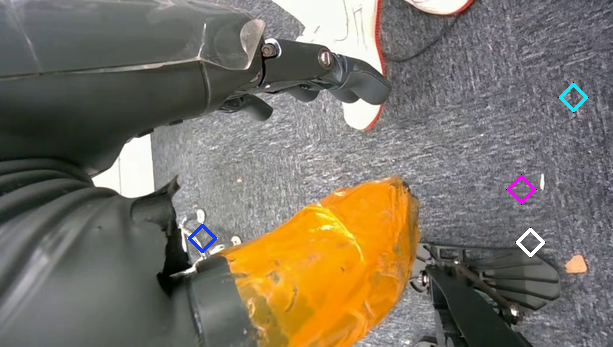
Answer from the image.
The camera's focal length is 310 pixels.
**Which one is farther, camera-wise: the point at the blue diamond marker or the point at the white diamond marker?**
The point at the blue diamond marker.

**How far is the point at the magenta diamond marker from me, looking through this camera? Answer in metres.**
Around 0.496 meters.

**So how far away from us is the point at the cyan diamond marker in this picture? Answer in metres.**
Around 0.454 meters.

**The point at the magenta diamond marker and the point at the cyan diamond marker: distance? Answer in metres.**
Around 0.151 meters.

